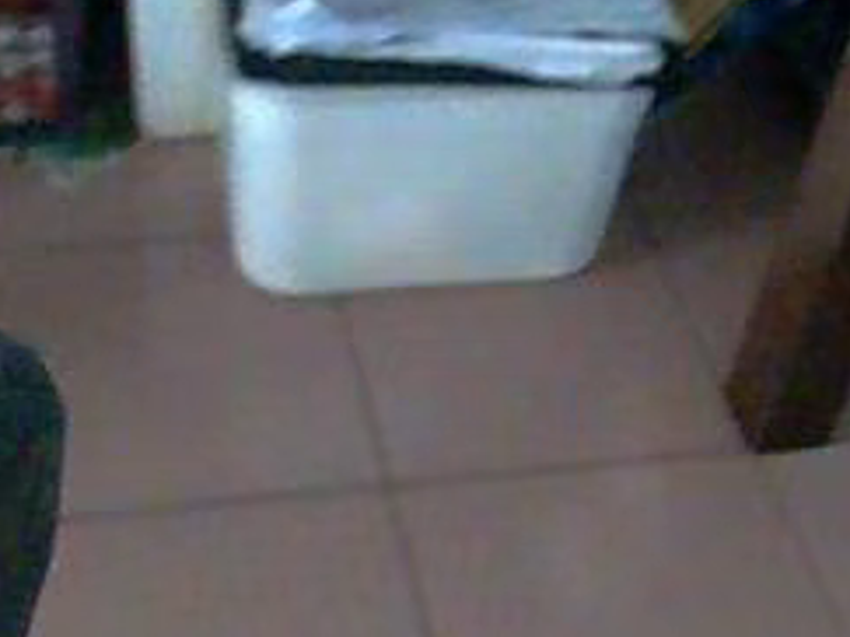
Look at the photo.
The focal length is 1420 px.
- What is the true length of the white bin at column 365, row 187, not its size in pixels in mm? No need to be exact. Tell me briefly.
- 280 millimetres or so.
